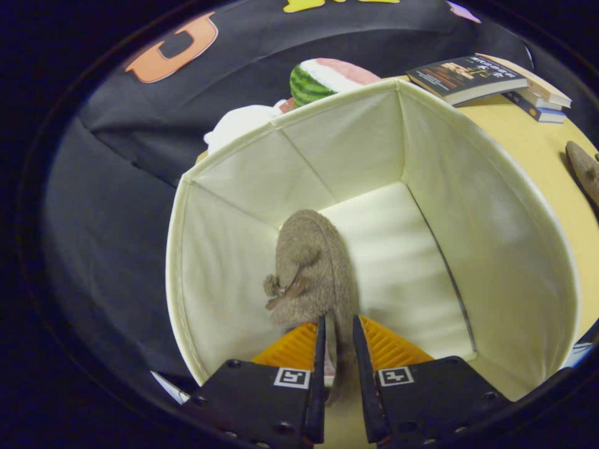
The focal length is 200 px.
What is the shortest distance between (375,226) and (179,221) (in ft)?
0.628

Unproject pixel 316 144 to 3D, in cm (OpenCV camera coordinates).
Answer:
(1.1, -7.5, 15.3)

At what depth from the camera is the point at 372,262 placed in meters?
0.196

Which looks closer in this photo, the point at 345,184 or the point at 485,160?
the point at 485,160

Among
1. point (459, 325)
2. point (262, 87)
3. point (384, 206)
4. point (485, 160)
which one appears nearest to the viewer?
point (485, 160)

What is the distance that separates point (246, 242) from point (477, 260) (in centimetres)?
20.1

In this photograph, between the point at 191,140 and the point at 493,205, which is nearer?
the point at 493,205

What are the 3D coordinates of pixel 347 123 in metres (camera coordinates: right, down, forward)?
(0.032, -0.090, 0.133)

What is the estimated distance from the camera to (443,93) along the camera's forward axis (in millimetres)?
217

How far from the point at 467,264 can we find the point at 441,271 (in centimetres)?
5.2

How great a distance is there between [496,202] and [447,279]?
0.416 feet

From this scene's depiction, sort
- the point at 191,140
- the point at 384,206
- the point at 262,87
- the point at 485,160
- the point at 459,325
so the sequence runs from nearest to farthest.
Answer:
the point at 485,160
the point at 459,325
the point at 384,206
the point at 262,87
the point at 191,140

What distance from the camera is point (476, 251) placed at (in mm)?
91

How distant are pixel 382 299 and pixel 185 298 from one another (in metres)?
0.174

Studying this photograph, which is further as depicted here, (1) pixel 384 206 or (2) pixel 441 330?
(1) pixel 384 206

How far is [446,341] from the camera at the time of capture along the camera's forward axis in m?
0.121

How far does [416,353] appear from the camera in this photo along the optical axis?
0.065m

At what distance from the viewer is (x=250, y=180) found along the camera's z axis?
0.179 meters

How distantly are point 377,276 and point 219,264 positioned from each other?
0.151m

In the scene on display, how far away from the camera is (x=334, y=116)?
127 millimetres

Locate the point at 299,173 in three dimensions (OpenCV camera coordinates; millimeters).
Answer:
(-1, -54, 182)

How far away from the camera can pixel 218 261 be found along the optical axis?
0.154 metres

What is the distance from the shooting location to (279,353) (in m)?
0.084
